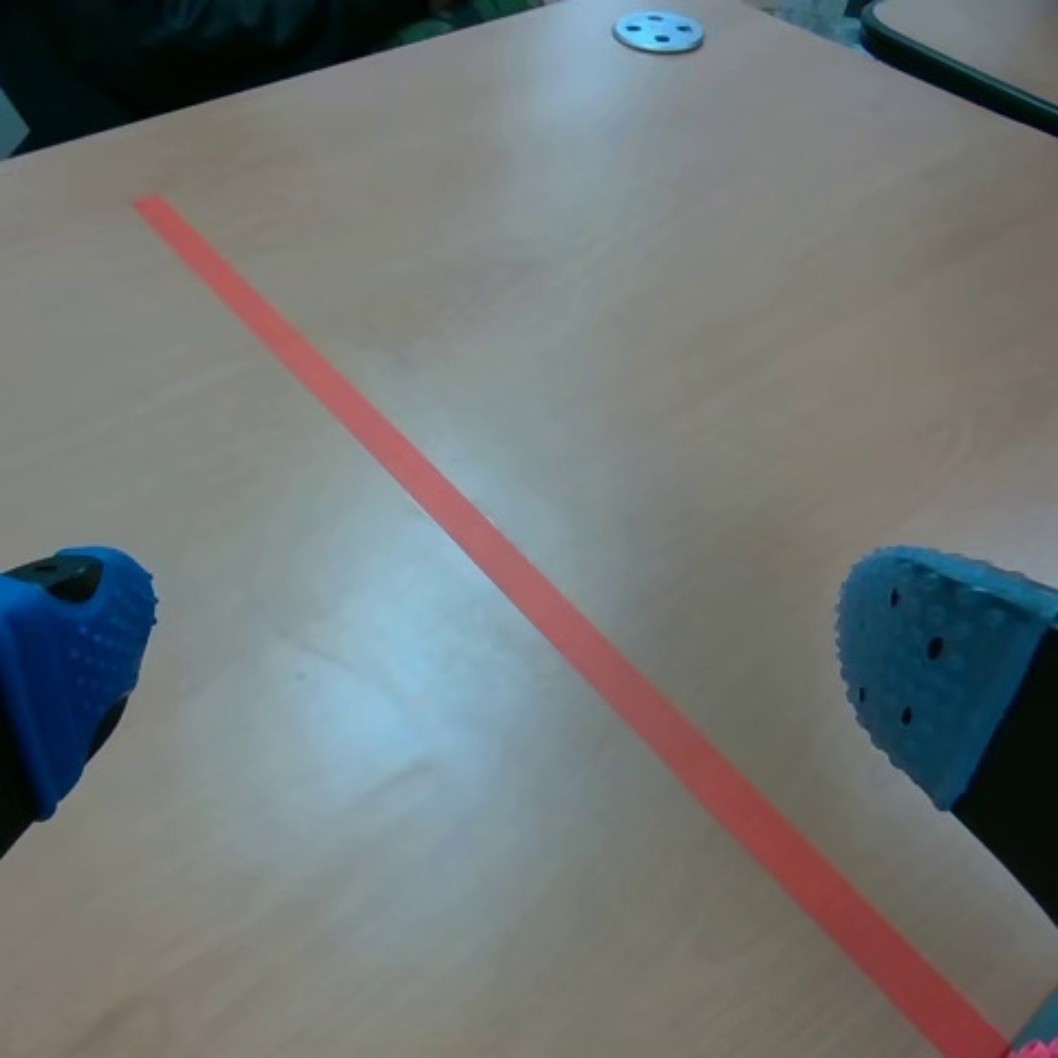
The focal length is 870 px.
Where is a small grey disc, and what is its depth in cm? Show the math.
Position in the image: (649, 31)
Edges: (613, 31), (702, 31)
Apparent size = 702 - 613 = 89 px
Real size ≈ 7.2 cm
Depth = focal length * real size / apparent size = 870 * 7.2 / 89 = 70.4 cm
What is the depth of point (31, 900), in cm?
28.3
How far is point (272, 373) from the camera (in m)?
0.436
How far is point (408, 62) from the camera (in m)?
0.642
